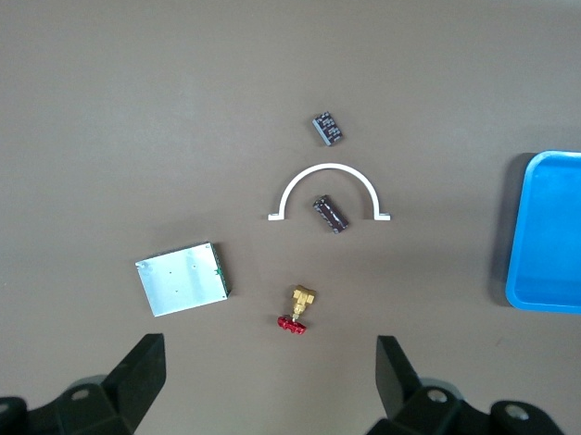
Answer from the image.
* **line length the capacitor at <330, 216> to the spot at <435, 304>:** 0.248 m
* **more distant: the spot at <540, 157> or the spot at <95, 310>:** the spot at <95, 310>
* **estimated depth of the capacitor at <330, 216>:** 0.582 m
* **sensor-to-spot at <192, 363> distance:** 0.650 m
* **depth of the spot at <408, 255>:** 0.612 m
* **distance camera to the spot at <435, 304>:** 0.623 m
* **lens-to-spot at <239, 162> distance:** 0.596 m
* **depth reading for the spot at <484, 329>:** 0.628 m
